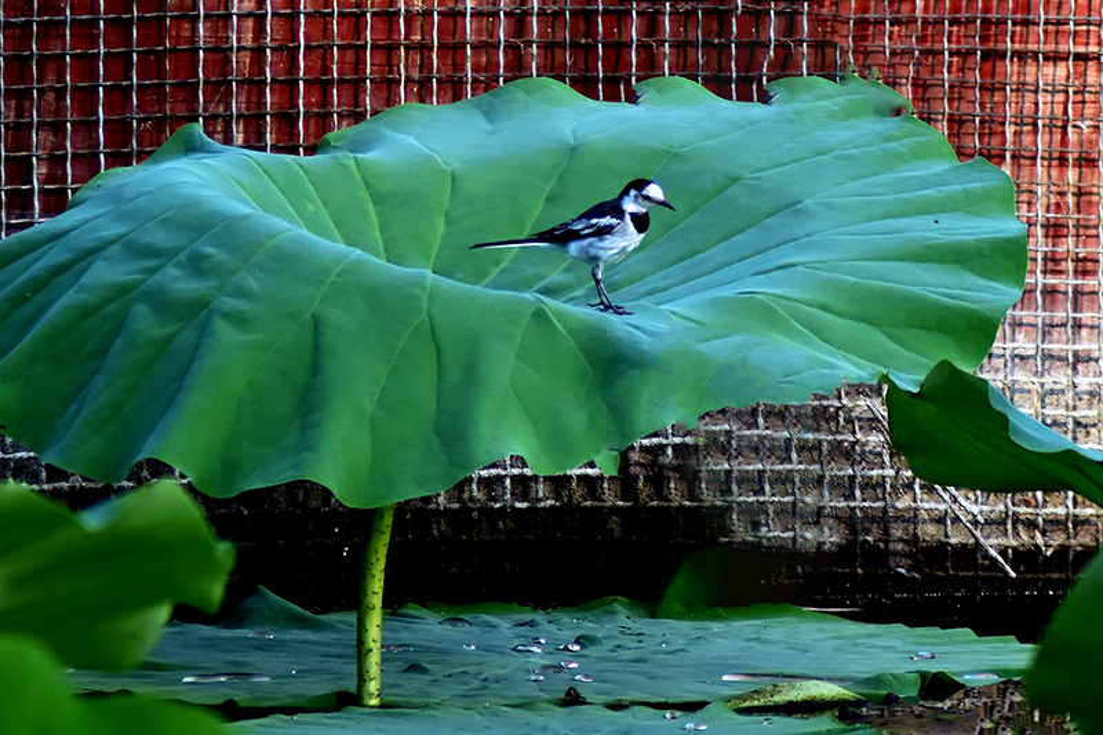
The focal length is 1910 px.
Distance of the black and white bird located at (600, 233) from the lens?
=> 168.4 centimeters, roughly.
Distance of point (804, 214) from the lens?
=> 170.4 centimeters, roughly.
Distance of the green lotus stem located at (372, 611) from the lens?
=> 156.5 centimeters, roughly.
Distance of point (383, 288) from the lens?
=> 142.1 centimeters, roughly.
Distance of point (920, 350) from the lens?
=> 152.7 centimeters, roughly.
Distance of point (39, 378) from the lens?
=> 144.2 centimeters, roughly.
